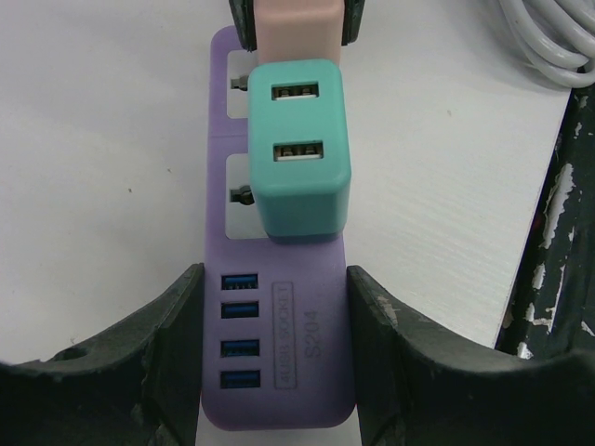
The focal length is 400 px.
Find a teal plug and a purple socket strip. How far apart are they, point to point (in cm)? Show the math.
Teal plug: pixel (300, 158), depth ≈ 10.1 cm
Purple socket strip: pixel (300, 397), depth ≈ 12.1 cm
Offset in the image plane ≈ 6.9 cm
Depth offset = 12.1 - 10.1 = 2.0 cm
Total distance = √(offset in the image plane² + depth offset²) = √(6.9² + 2.0²) = 7.2 cm
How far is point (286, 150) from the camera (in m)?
0.102
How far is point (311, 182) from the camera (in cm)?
9.7
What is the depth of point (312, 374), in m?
0.123
